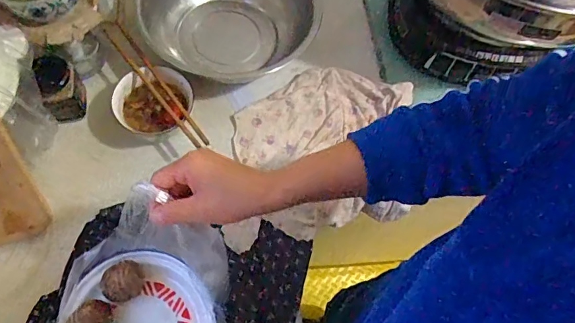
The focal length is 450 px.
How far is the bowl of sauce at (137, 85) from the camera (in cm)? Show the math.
Opposite edges: (110, 102), (193, 102)
True size ≈ 11.8 cm
Size in pixels = 193 − 110 = 83 px
Distance from the camera = focal length × true size ÷ size in pixels = 450 × 11.8 ÷ 83 = 64.0 cm
